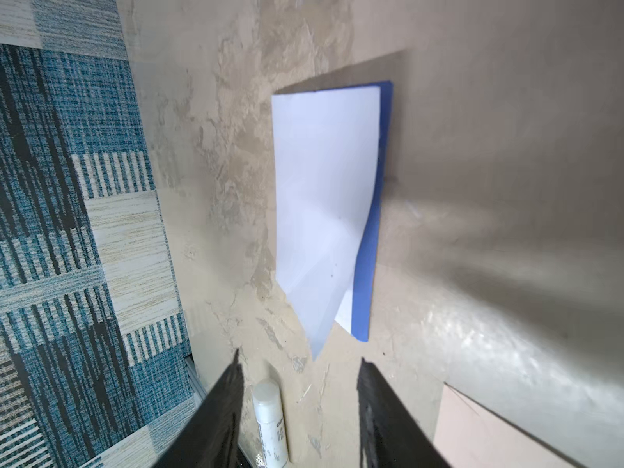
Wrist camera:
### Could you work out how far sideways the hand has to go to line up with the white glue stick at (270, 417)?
Close to 26 mm to the left.

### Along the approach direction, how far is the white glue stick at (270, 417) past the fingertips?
Around 82 mm forward.

